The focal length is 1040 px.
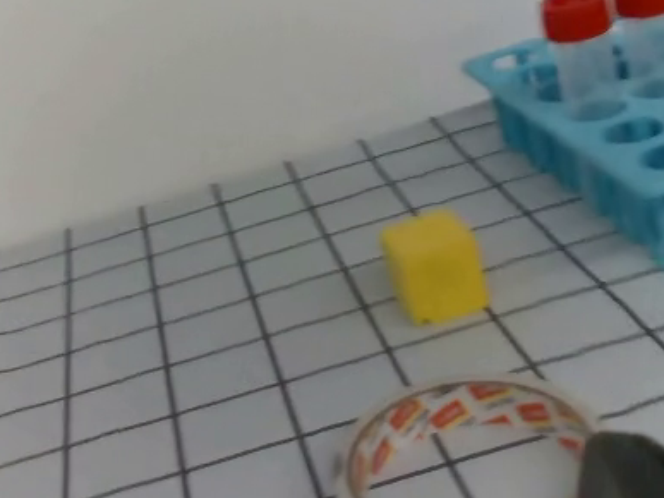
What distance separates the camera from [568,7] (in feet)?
1.574

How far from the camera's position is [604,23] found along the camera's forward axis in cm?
48.3

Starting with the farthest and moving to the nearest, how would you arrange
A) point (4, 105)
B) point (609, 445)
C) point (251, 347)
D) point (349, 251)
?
point (4, 105), point (349, 251), point (251, 347), point (609, 445)

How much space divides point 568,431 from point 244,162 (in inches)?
14.11

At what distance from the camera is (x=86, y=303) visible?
0.578m

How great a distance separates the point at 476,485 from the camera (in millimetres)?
380

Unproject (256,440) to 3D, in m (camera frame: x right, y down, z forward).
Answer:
(-0.031, 0.079, 0.432)

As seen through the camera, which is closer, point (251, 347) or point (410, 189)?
point (251, 347)

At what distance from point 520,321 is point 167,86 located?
0.970 feet

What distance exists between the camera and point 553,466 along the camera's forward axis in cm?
38.0

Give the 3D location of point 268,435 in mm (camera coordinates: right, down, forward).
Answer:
(-26, 78, 433)

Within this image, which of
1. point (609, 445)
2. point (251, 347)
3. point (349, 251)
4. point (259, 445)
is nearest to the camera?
point (609, 445)

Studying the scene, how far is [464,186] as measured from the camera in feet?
1.967

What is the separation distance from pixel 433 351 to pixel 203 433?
0.106m

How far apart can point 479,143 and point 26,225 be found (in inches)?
11.65

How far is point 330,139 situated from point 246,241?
123 mm

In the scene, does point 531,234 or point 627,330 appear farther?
point 531,234

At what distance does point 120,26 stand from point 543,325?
0.325 metres

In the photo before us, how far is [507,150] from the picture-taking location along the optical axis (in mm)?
631

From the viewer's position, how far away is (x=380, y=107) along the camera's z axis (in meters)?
0.689

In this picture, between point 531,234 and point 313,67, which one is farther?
point 313,67

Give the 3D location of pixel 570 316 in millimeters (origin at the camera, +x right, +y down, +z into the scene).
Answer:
(103, 29, 463)

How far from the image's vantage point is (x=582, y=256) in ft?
1.653
